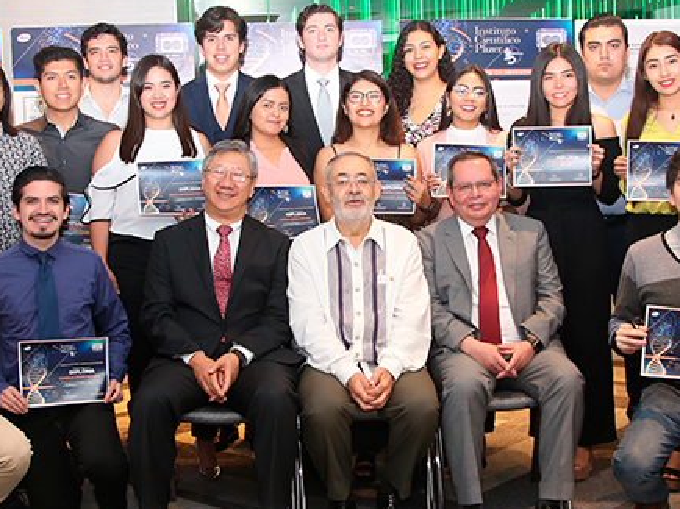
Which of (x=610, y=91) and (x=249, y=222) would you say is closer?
(x=249, y=222)

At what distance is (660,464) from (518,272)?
0.95 m

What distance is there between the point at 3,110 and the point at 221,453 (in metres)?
2.05

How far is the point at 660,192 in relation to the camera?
4.17m

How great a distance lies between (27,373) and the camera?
12.3 feet

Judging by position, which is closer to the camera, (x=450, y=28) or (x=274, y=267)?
(x=274, y=267)

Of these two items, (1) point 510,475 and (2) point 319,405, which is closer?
(2) point 319,405

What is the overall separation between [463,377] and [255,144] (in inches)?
60.3

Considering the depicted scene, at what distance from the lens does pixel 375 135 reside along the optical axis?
177 inches

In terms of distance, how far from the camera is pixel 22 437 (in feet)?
12.2

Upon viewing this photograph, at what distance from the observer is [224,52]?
489cm

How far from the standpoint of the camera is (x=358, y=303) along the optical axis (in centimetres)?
393

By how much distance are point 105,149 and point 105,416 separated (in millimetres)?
1384

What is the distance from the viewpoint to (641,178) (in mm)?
4220

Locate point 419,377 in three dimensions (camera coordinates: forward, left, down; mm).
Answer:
(3809, -308, 474)

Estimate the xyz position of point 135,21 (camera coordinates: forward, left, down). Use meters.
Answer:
(8.38, 1.71, -1.96)

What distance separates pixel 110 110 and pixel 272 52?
6.86 feet

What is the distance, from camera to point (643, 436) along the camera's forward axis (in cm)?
372

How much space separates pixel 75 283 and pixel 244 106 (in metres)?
1.18

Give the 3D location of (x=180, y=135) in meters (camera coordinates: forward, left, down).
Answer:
(4.55, 0.73, -0.54)

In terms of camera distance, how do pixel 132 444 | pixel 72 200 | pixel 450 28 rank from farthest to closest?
pixel 450 28 → pixel 72 200 → pixel 132 444

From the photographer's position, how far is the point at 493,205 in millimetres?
4096

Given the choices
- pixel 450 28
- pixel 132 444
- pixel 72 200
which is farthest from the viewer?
pixel 450 28
